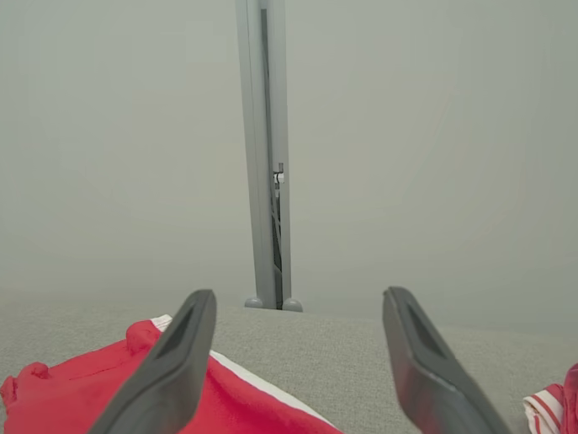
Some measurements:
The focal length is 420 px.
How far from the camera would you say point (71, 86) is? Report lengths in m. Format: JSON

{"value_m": 0.780}

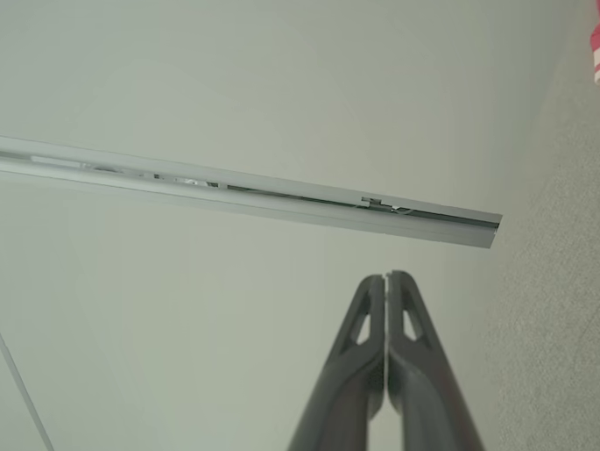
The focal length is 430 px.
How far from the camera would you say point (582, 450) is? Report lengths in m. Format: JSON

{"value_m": 0.184}

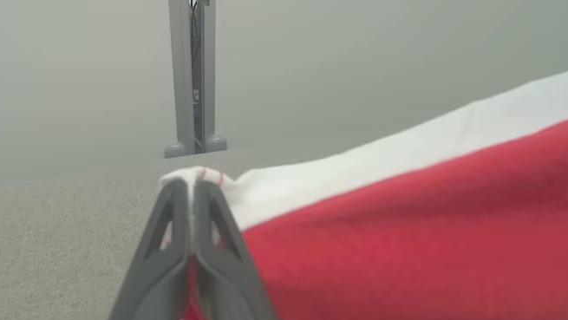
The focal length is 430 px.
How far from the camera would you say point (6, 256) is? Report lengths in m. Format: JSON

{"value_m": 0.277}

